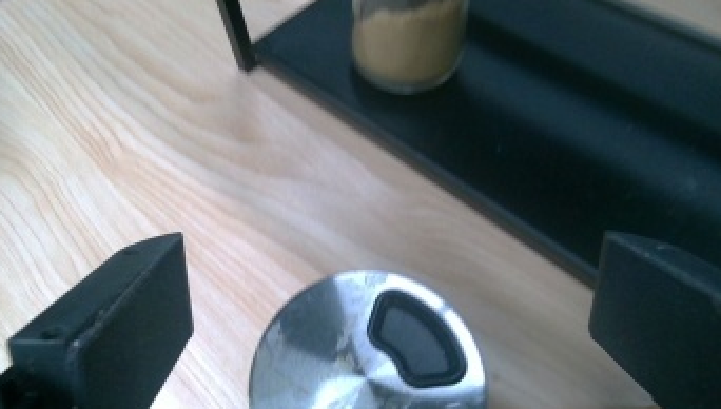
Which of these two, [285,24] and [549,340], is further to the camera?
[285,24]

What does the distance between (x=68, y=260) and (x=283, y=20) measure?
0.232 meters

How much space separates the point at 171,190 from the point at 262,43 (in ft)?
0.431

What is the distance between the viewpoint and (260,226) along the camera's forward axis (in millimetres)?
257

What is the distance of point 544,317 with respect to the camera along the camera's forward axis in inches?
8.91

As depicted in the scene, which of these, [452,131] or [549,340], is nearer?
[549,340]

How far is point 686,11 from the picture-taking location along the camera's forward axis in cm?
35.7

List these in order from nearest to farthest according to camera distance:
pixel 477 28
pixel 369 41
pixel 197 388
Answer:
pixel 197 388
pixel 369 41
pixel 477 28

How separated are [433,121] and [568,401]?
17.0cm

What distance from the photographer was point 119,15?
1.202ft

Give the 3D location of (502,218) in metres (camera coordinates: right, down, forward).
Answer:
(0.077, 0.008, 0.252)

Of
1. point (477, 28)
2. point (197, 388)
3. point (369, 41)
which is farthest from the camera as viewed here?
point (477, 28)

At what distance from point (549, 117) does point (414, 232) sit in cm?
11.7

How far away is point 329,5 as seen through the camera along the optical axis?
355 millimetres

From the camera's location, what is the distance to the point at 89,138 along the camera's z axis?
11.63 inches

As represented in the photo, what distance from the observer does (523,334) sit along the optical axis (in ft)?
0.727

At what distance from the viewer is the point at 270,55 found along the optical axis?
0.325 meters

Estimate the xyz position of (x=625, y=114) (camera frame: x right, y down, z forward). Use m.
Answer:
(0.164, -0.055, 0.290)

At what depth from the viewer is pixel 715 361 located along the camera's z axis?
0.222 feet

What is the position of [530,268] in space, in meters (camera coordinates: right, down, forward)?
(0.088, 0.034, 0.241)

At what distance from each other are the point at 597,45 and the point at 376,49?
163 mm

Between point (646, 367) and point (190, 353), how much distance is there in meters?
0.197

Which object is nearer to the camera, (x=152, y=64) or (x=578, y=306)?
(x=578, y=306)
